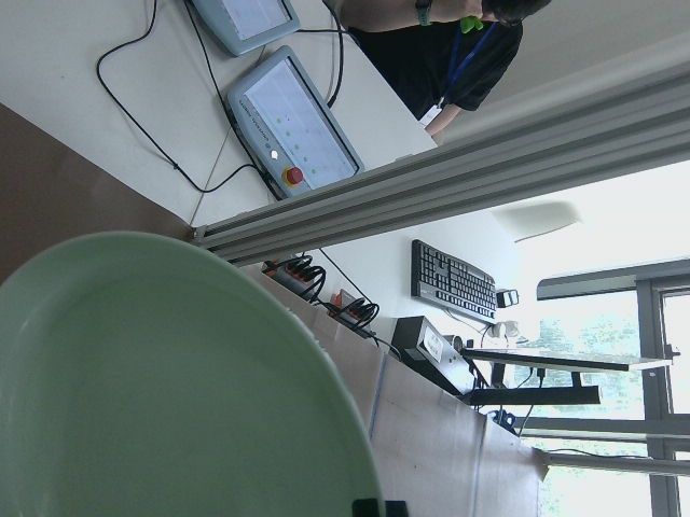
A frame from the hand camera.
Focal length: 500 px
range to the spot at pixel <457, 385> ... 105.7 centimeters.
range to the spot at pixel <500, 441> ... 116.8 centimeters.
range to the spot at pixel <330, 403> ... 17.2 centimeters.
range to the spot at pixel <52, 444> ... 19.7 centimeters.
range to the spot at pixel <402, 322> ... 101.6 centimeters.
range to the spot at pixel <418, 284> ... 108.0 centimeters.
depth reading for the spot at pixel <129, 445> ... 19.0 centimeters.
